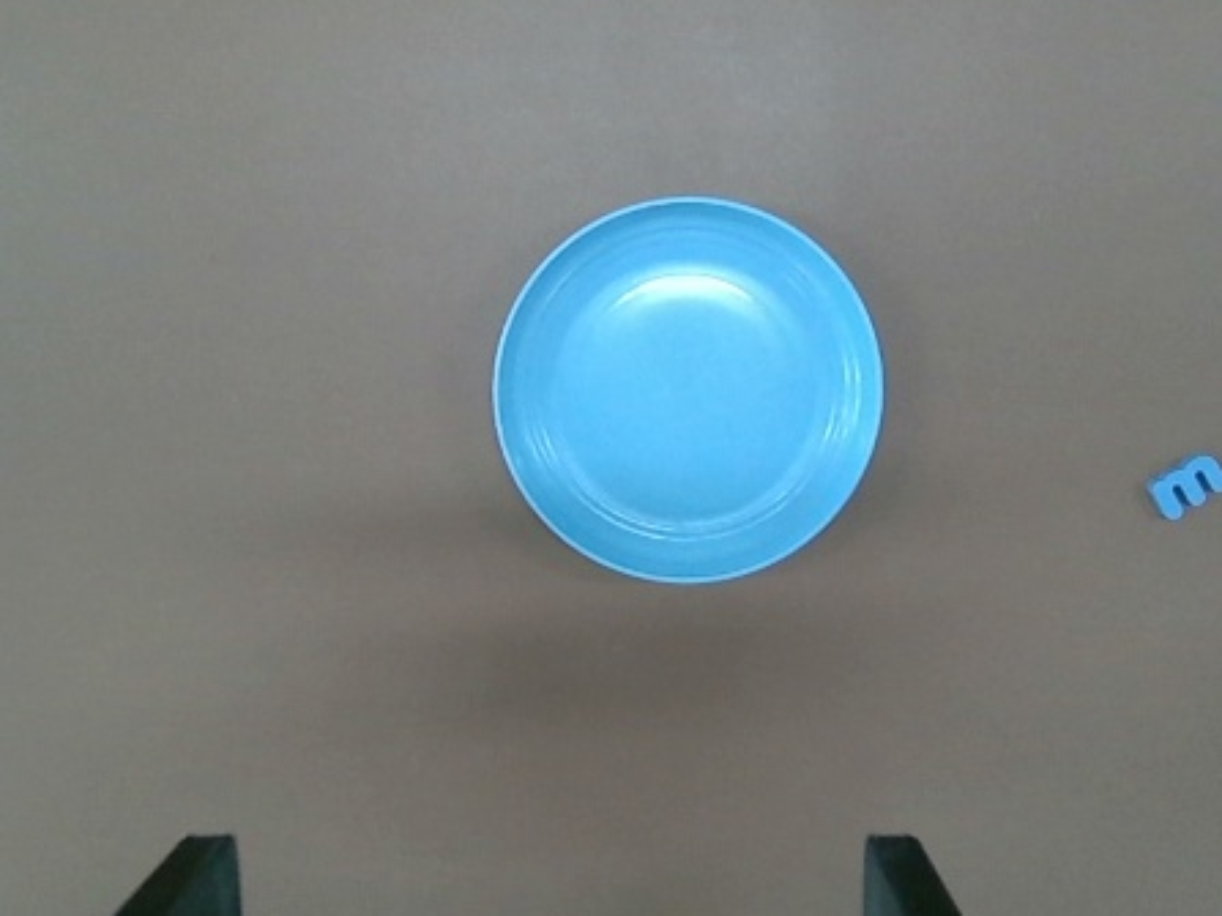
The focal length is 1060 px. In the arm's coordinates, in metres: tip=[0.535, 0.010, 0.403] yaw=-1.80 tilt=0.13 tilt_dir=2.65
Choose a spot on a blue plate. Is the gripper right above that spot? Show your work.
Blue plate: at (687, 356)
Where the gripper would land: (625, 417)
Gap right in the picture ≈ 0.033 m
Gap up in the picture ≈ 0.030 m
Picture right, in the arm's axes = (cos(yaw), sin(yaw)) = (cos(-1.80), sin(-1.80)) = (-0.227, -0.974)
Picture up, in the arm's axes = (-sin(yaw), cos(yaw)) = (0.974, -0.227)
Move = gap right · picture right + gap up · picture up = 0.033 · (-0.227, -0.974) + 0.030 · (0.974, -0.227) = (0.022, -0.039) m
Target = tip + move = (0.535, 0.010) + (0.022, -0.039) = (0.557, -0.029) m
Distance to move = √(0.022² + (-0.039)²) = 0.045 m
Lined up (within 0.02 m)? 0.045 ≥ 0.02, so no
